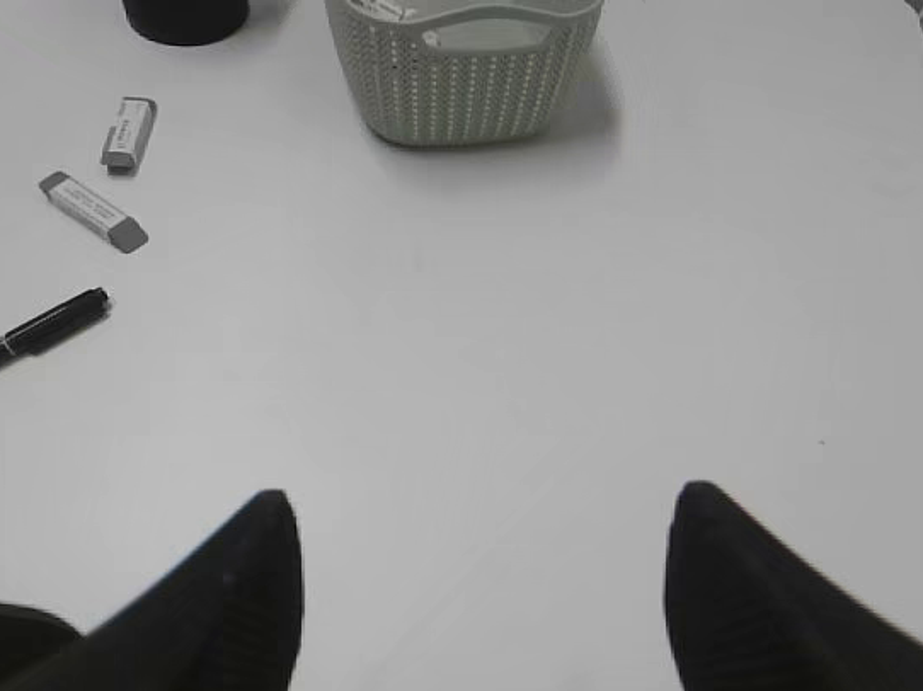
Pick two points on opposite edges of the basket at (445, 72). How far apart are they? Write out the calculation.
Actual size: about 12.9 cm
Edge pixels: (344, 73), (576, 73)
Apparent size = 576 - 344 = 232 px
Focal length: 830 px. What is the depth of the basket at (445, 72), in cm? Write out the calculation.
Depth = focal length * actual size / apparent size = 830 * 12.9 / 232 = 46.2 cm
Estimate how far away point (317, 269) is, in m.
0.435
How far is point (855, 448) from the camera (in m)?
0.401
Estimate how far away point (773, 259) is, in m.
0.468
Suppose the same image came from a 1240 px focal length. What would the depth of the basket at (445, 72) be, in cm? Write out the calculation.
Depth = focal length * actual size / apparent size = 1240 * 12.9 / 232 = 68.9 cm
